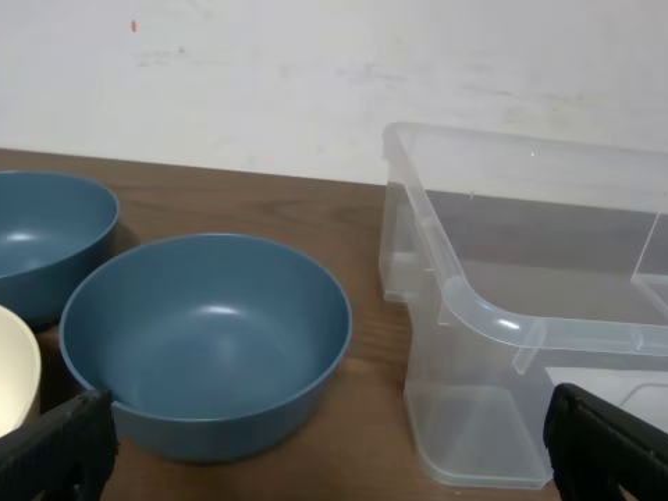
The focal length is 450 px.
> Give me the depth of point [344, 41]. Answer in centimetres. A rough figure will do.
52
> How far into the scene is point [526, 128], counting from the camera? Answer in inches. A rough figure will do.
23
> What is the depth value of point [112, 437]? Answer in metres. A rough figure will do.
0.09
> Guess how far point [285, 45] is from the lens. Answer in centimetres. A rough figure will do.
52
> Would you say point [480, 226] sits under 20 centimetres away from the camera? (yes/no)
No.
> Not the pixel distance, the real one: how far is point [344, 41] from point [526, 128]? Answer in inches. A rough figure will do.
10
